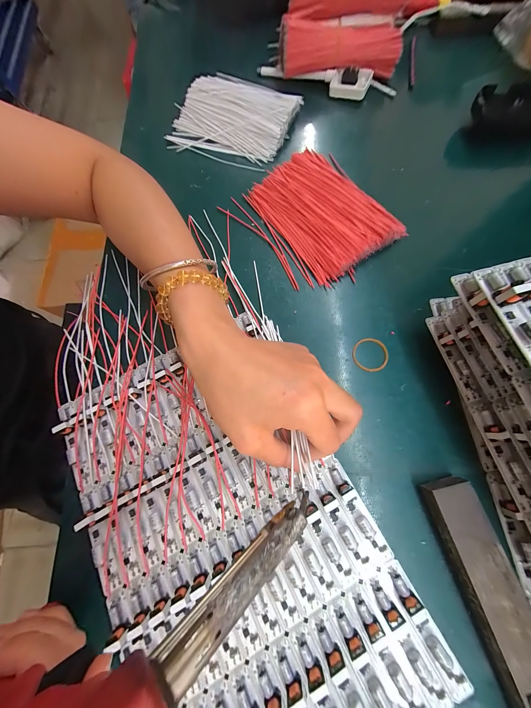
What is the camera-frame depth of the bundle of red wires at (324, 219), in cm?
24.0
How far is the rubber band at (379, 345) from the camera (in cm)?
20.4
